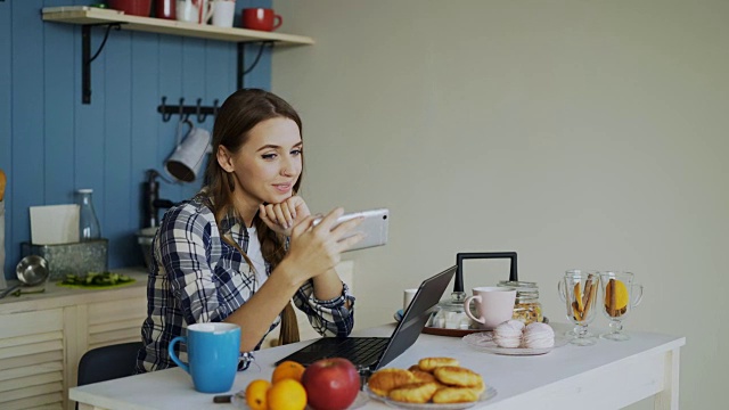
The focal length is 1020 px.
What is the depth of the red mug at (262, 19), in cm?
395.3
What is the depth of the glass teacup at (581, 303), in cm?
222.5
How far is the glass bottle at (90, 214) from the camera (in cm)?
352.0
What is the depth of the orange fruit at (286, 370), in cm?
164.9
